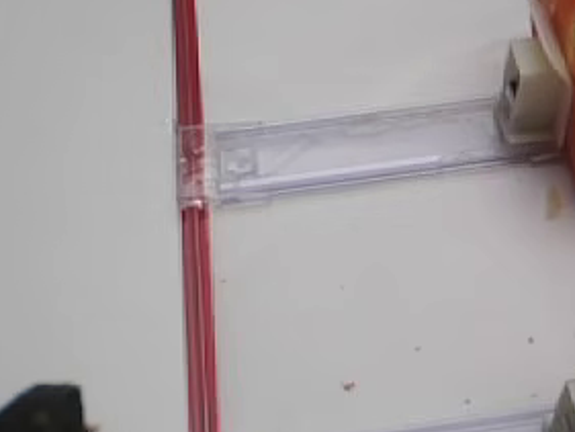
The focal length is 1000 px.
[request] Say the depth of the spot at (152, 127). Measure in centimetres.
[reply] 42 cm
[request] Tell me which of the spot at (305, 175) and the spot at (436, 390) is more distant from the lens.
[reply] the spot at (305, 175)
[request] Compute the depth of the spot at (150, 404) in camera coordinates. Measure in centimetres.
[reply] 36 cm
[request] How far does the spot at (283, 283) lie from the point of view of this shot? Measure in centimetres.
[reply] 38 cm
[request] I want to know how far the spot at (29, 291) is from the camera. Measure in centimetres.
[reply] 39 cm
[request] What's the distance to the spot at (420, 373) from the camera position? Measure in centimetres.
[reply] 35 cm
[request] how far between the spot at (29, 291) and the spot at (150, 404)
Measure in centimetres.
[reply] 7 cm
[request] How far is the spot at (420, 373) to the spot at (152, 127)? Measure in centimetres.
[reply] 16 cm
